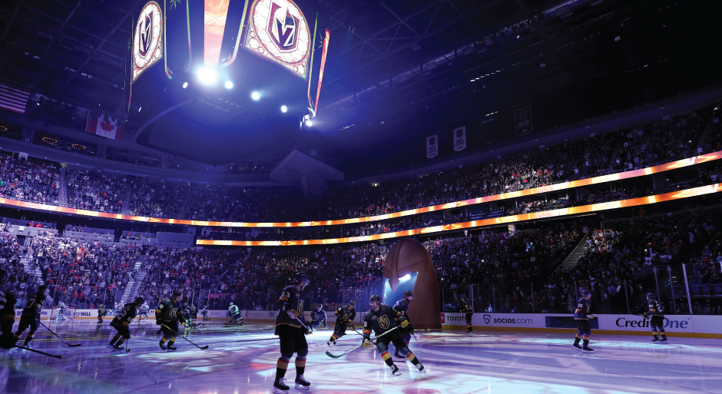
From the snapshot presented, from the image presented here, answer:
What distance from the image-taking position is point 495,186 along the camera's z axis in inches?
1203

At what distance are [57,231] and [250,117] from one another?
3349 cm

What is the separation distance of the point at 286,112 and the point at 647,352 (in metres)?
12.2

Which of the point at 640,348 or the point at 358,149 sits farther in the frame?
the point at 358,149

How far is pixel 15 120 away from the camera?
1315 inches

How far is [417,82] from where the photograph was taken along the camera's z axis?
23.5 metres

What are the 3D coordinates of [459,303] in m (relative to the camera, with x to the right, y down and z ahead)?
(5.56, 6.02, 22.61)

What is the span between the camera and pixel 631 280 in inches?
713

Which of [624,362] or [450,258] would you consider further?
[450,258]

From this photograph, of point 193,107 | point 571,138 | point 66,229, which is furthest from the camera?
point 66,229

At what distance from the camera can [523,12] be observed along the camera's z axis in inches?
699

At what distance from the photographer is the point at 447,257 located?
28.9 metres

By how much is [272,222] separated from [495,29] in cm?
2932

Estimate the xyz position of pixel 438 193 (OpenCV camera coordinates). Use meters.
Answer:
(6.67, -0.26, 34.34)

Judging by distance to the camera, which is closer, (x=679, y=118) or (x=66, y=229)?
(x=679, y=118)

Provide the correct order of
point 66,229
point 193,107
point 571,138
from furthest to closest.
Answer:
1. point 66,229
2. point 571,138
3. point 193,107

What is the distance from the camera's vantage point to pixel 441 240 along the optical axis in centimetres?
3228

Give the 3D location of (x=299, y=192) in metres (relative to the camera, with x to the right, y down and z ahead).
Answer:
(-6.62, -0.50, 43.47)

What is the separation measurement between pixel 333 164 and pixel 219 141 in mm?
25854

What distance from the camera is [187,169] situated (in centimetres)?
4191

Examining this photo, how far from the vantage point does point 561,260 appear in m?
24.4

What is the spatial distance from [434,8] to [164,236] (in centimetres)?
3475

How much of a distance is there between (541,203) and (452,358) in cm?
2131
